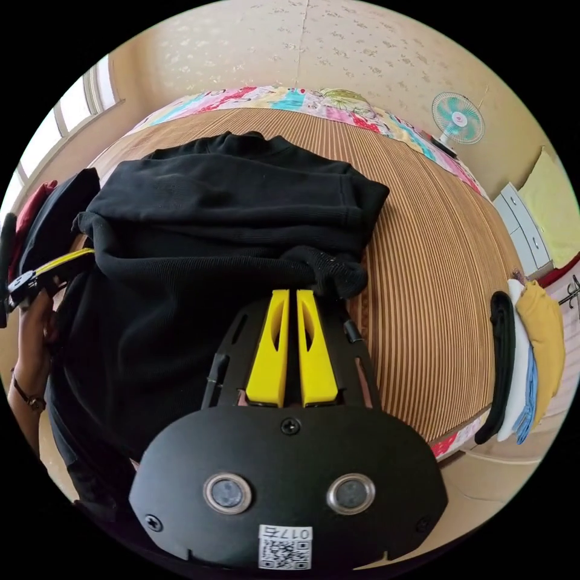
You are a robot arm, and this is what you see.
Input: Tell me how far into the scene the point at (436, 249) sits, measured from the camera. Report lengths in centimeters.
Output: 25.0 cm
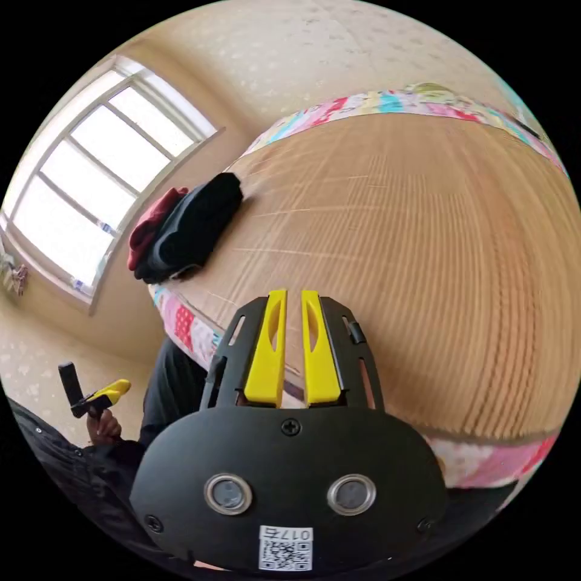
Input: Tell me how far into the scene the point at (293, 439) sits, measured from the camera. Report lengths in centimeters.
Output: 4.1 cm
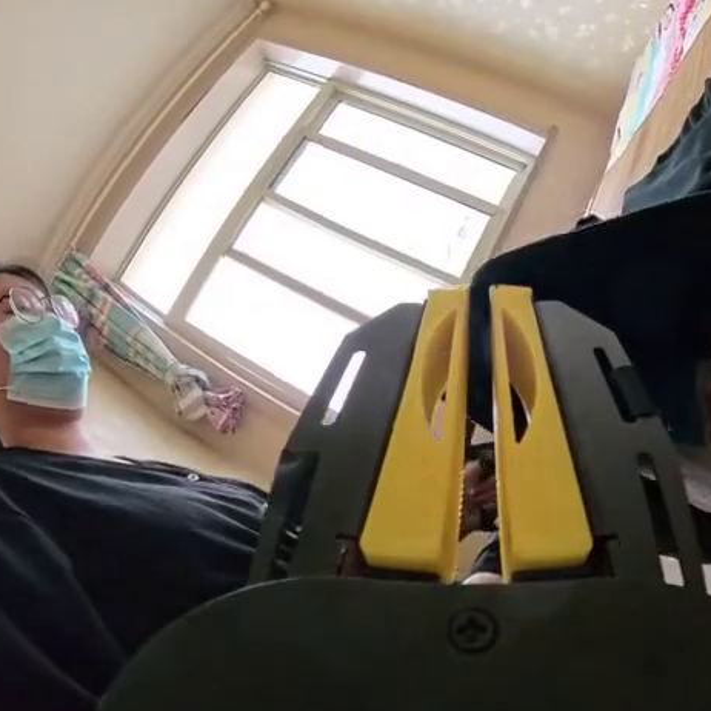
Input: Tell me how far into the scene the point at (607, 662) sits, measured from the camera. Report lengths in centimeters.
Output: 3.9 cm
